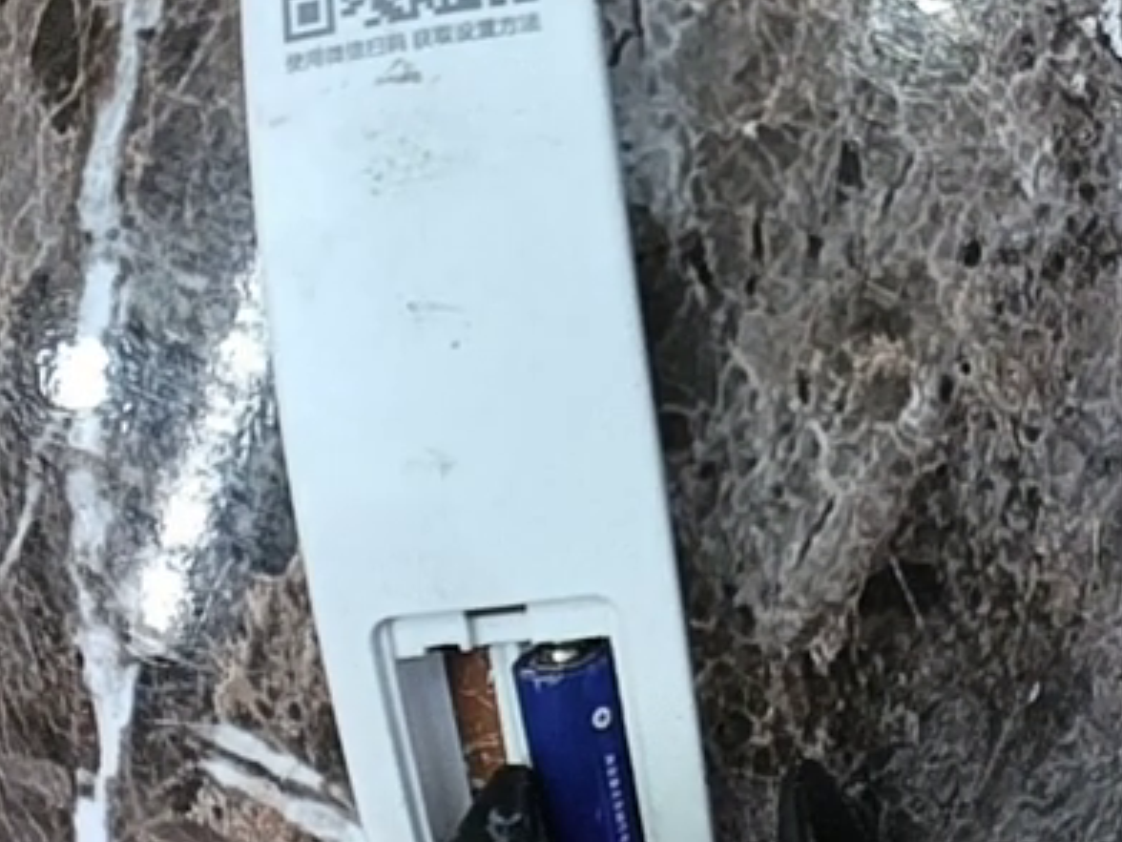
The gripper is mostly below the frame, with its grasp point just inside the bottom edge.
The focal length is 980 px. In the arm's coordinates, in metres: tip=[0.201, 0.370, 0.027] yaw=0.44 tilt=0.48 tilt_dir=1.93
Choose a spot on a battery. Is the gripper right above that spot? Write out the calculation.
Battery: pixel (562, 683)
Where the gripper would land: (658, 804)
Gap right in the picture ≈ -0.009 m
Gap up in the picture ≈ 0.016 m
Picture right, in the arm's axes = (cos(yaw), sin(yaw)) = (cos(0.44), sin(0.44)) = (0.905, 0.426)
Picture up, in the arm's axes = (-sin(yaw), cos(yaw)) = (-0.426, 0.905)
Move = gap right * picture right + gap up * picture up = -0.009 * (0.905, 0.426) + 0.016 * (-0.426, 0.905) = (-0.015, 0.011) m
Target = tip + move = (0.201, 0.370) + (-0.015, 0.011) = (0.186, 0.381) m
Length of the move = sqrt((-0.015)^2 + 0.011^2) = 0.019 m
Lined up (within 0.02 m)? 0.019 < 0.02, so yes
